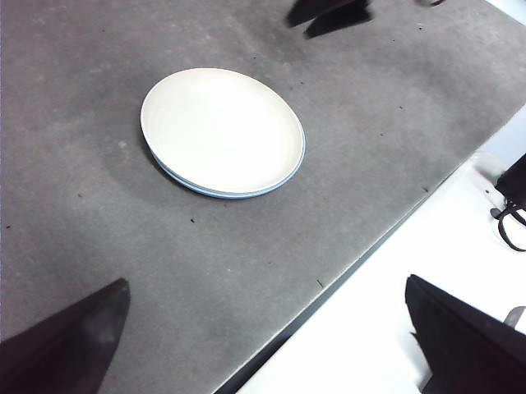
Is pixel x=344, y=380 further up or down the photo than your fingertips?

down

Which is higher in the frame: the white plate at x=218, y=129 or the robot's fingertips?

the white plate at x=218, y=129

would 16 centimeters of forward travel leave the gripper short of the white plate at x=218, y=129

yes

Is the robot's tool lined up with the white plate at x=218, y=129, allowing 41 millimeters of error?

no

